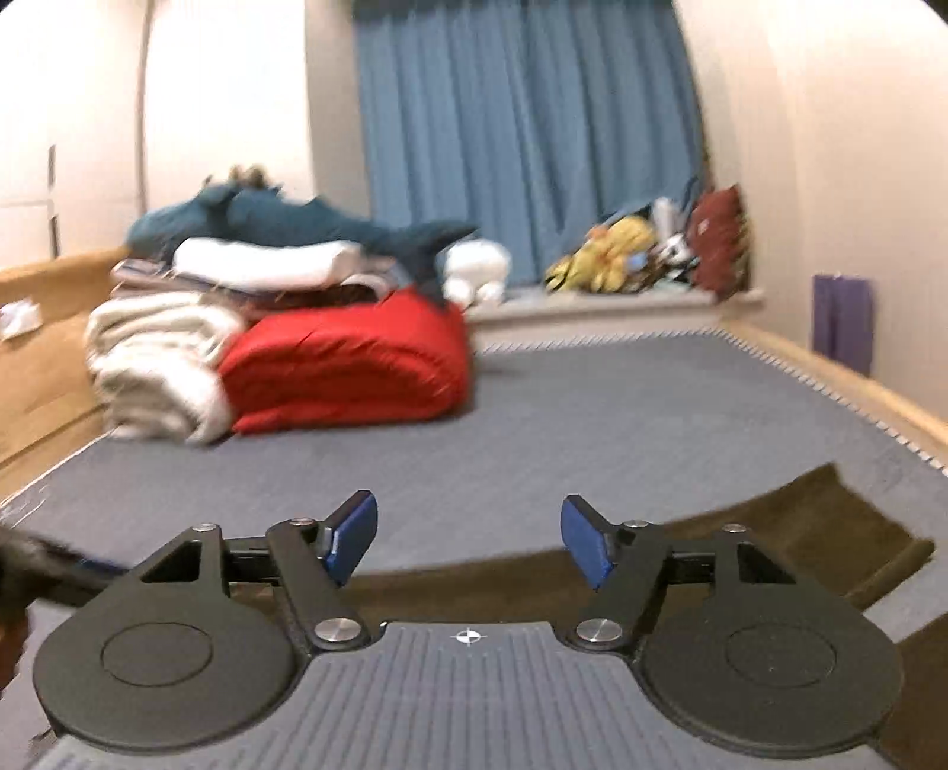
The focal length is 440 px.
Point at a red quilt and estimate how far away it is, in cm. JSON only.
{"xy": [393, 359], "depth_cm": 87.1}
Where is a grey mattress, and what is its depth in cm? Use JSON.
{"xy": [663, 426], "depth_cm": 76.4}
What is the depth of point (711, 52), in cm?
102.9
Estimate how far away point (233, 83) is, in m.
1.159
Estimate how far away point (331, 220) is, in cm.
103.7
